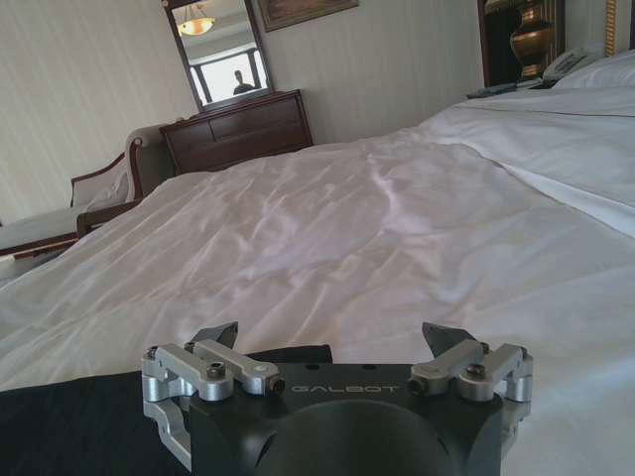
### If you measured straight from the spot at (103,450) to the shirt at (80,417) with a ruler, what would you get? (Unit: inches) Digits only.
2.1

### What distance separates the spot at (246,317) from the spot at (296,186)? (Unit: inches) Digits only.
24.5

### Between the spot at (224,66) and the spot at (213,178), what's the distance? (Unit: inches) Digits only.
88.7

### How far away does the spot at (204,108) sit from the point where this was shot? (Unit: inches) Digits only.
135.0

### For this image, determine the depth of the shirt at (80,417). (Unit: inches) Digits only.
13.7

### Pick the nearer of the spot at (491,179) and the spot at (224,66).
spot at (491,179)

